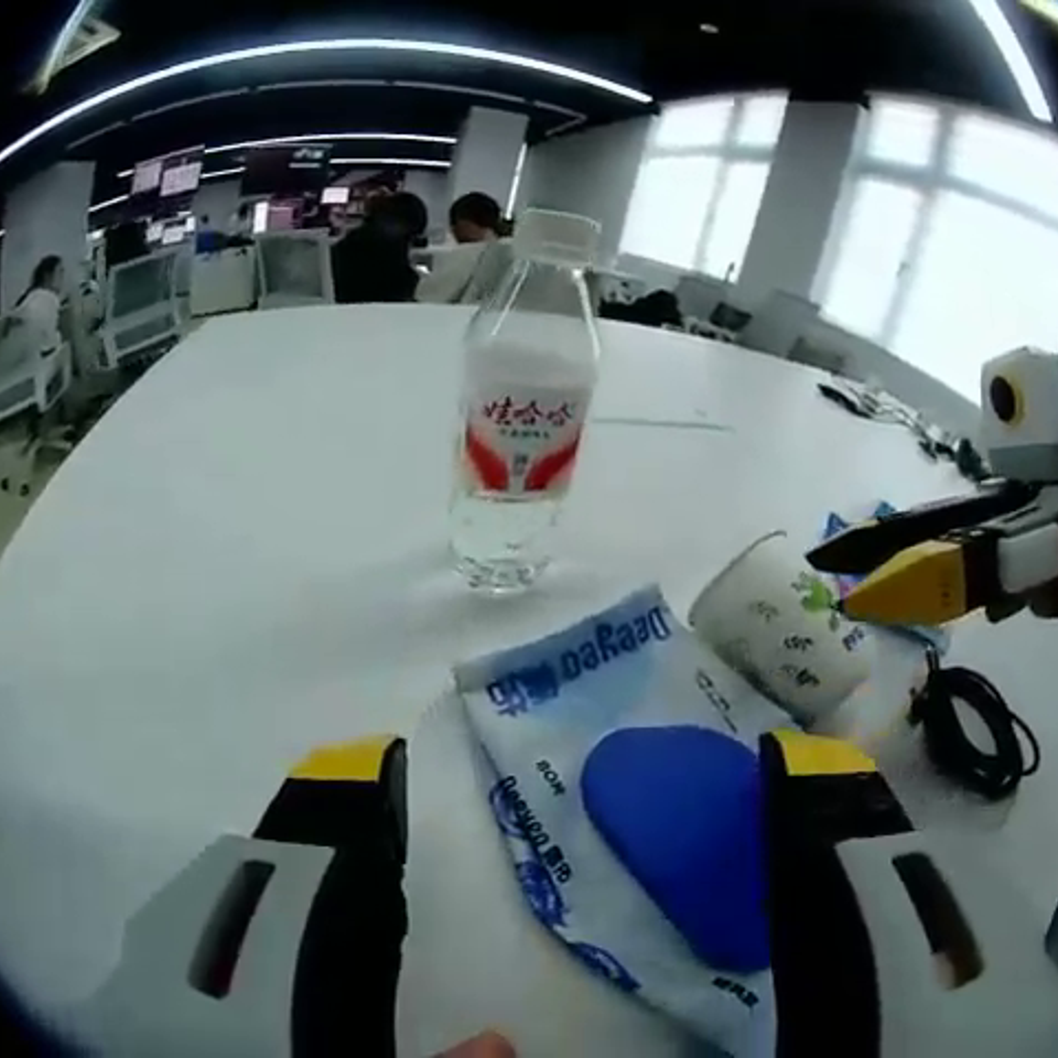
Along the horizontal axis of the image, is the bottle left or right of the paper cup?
left

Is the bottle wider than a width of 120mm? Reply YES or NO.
NO.

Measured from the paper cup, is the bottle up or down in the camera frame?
up

